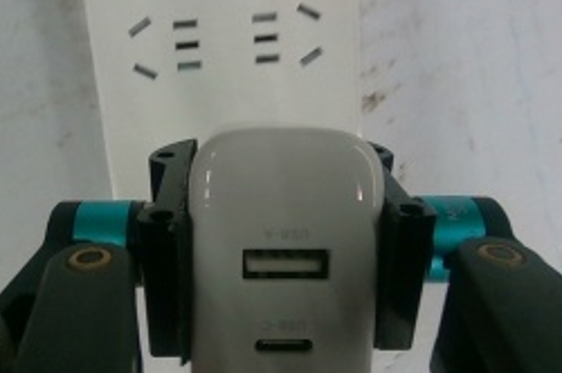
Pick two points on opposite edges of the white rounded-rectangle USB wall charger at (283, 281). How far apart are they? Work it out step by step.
Real span ≈ 3.3 cm
Edge pixels: (194, 281), (374, 281)
Span in the image = 374 - 194 = 180 px
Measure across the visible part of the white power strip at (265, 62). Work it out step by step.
Real span ≈ 8.3 cm
Edge pixels: (96, 67), (357, 60)
Span in the image = sqrt((357 - 96)^2 + (67 - 60)^2) = 261 px
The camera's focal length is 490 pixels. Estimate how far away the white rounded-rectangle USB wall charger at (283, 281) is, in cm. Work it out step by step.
Distance from the camera = focal length * real span / span in the image = 490 * 3.3 / 180 = 9.0 cm
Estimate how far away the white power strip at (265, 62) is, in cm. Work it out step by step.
Distance from the camera = focal length * real span / span in the image = 490 * 8.3 / 261 = 15.6 cm
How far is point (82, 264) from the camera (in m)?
0.077
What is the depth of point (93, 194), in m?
0.195
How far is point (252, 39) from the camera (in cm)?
15.4
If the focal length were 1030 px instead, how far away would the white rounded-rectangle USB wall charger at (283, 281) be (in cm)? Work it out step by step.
Distance from the camera = focal length * real span / span in the image = 1030 * 3.3 / 180 = 18.9 cm
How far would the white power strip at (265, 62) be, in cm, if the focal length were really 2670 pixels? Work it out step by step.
Distance from the camera = focal length * real span / span in the image = 2670 * 8.3 / 261 = 84.9 cm
